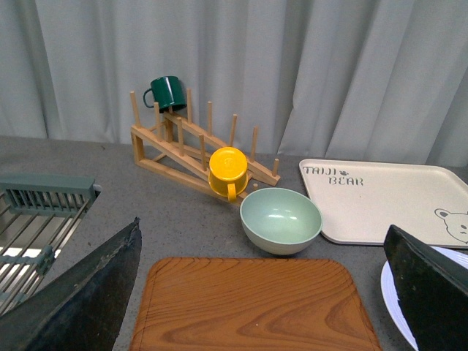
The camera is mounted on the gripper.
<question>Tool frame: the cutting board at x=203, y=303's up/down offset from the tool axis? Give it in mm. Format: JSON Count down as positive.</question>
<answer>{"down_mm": 270}</answer>
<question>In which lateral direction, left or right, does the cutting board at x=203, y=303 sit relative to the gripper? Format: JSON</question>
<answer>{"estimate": "left"}</answer>
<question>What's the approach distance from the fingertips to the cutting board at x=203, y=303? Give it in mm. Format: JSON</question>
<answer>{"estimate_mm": 175}</answer>
